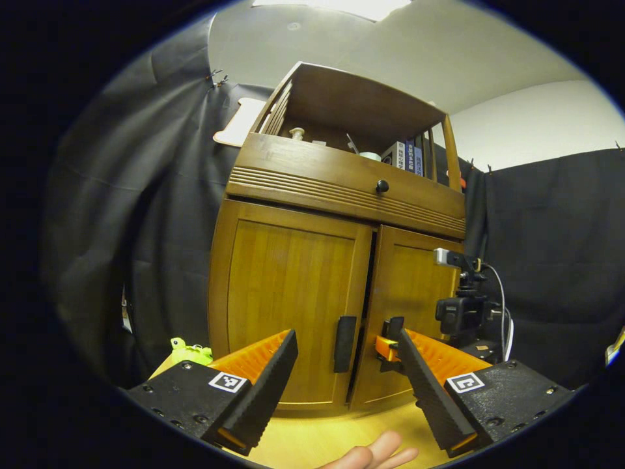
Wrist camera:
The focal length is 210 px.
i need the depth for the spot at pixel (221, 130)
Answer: 69.8 cm
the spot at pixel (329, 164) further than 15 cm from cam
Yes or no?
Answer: yes
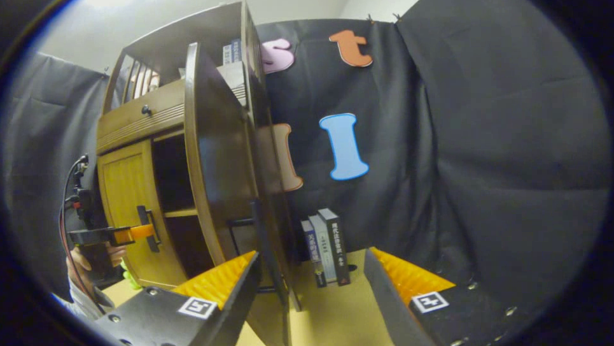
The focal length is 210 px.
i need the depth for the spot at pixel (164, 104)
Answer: 41.2 cm
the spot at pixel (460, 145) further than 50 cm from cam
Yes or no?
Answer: yes
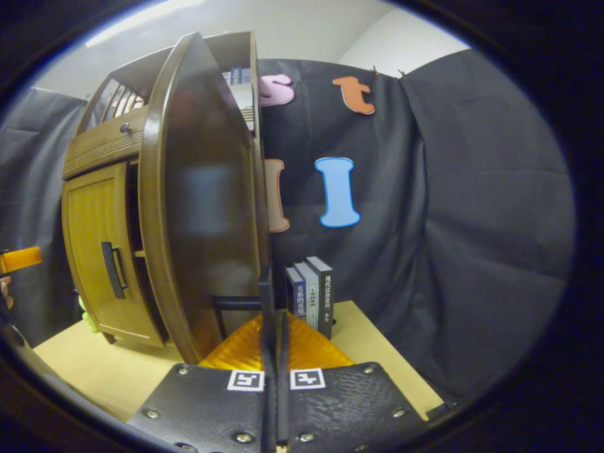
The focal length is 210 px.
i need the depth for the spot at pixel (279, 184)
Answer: 78.2 cm
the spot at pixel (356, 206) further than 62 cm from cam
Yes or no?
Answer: yes
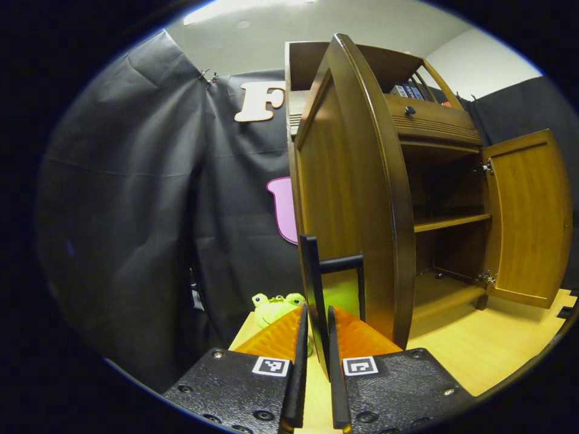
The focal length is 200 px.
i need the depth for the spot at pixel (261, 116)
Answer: 73.0 cm
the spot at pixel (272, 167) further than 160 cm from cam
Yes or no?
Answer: no
